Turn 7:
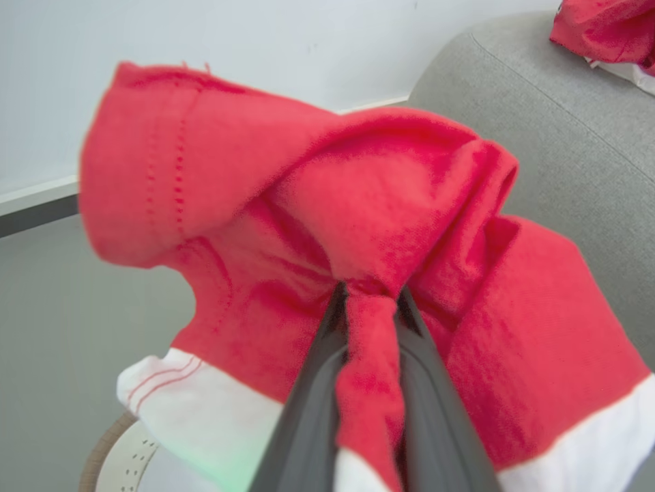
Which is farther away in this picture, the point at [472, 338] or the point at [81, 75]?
the point at [81, 75]
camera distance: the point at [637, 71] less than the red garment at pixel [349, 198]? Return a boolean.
false
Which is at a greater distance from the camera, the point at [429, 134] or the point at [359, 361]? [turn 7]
the point at [429, 134]
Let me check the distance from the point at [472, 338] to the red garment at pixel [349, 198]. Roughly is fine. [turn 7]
about 2 in
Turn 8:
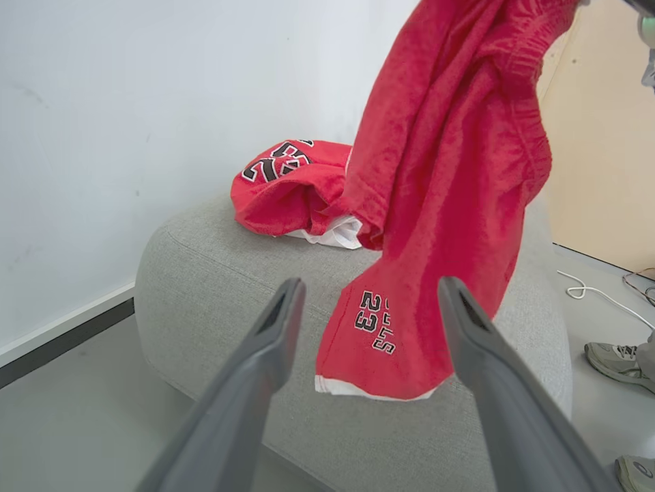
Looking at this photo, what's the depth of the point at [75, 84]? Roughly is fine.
about 19 in
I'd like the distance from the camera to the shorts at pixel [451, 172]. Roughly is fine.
about 8 in
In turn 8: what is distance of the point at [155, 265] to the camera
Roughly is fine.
about 17 in
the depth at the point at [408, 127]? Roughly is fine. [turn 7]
about 4 in
